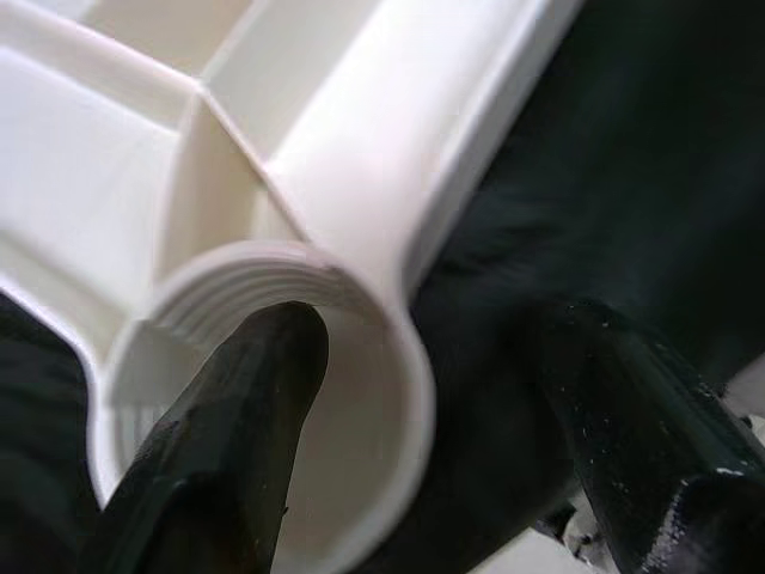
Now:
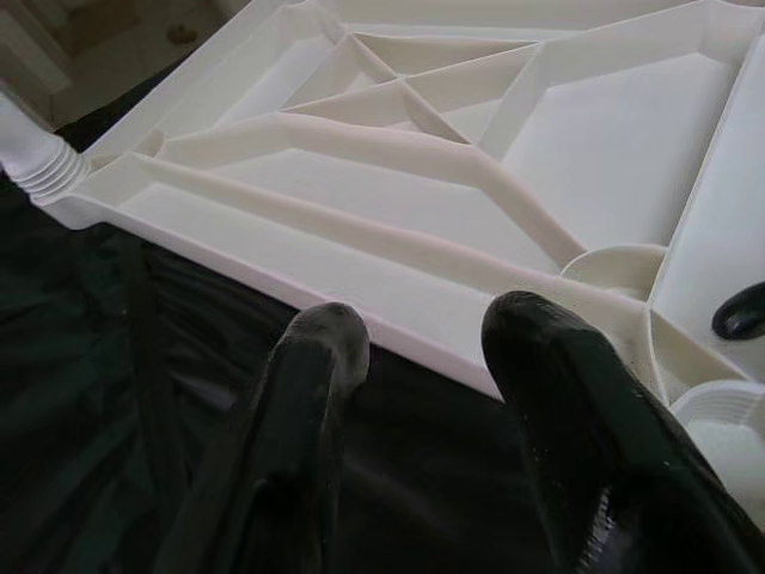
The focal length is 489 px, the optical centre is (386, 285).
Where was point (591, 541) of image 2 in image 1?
on the gripper
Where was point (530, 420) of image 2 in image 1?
on the gripper
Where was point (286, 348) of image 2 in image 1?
on the gripper
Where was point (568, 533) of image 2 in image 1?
on the gripper
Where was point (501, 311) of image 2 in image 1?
on the gripper
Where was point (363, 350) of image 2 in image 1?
on the gripper
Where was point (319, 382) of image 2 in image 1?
on the gripper
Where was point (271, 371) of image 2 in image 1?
on the gripper
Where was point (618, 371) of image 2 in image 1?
on the gripper
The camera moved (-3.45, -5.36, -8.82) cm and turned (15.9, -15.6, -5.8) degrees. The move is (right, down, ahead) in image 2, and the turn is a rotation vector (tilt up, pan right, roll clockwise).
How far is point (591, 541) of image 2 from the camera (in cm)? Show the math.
In image 1: it moves with the camera, so can't triangulate
Estimated depth ≈ 6.3 cm
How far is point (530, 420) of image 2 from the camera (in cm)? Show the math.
In image 1: it moves with the camera, so can't triangulate
Estimated depth ≈ 7.9 cm
